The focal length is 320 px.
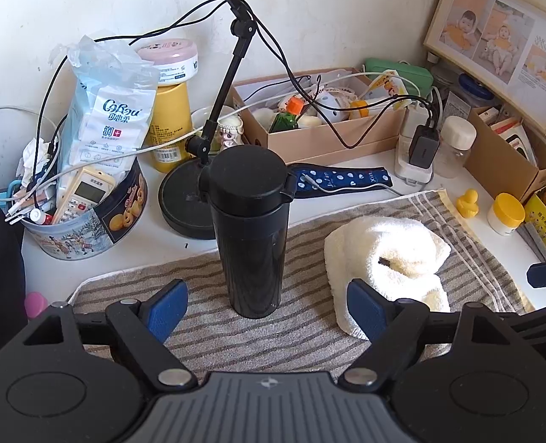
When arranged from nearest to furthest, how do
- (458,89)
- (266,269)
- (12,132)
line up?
(266,269) → (12,132) → (458,89)

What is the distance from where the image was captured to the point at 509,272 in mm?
399

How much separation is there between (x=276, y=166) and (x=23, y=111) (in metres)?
0.491

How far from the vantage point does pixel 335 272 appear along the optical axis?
373 millimetres

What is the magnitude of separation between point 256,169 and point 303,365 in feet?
0.756

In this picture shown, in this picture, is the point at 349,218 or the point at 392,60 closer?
the point at 349,218

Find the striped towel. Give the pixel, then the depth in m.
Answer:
(305, 332), 0.353 m

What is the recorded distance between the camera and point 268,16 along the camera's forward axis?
0.462 m

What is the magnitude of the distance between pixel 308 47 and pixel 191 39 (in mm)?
226

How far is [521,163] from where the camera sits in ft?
1.357

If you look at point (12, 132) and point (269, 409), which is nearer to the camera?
point (269, 409)

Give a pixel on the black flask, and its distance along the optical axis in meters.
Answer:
(251,231), 0.225 meters

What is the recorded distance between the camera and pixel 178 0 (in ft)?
1.265

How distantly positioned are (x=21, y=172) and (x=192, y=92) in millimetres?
336

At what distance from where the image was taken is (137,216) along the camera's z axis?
445 mm

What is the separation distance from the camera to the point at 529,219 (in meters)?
0.443

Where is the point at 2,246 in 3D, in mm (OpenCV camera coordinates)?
(-379, 41, 323)

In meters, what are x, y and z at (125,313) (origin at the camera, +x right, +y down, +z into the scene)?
(-0.046, 0.029, 0.088)

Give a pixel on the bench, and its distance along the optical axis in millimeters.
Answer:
(451,193), 505 millimeters

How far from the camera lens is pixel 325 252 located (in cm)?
40.4
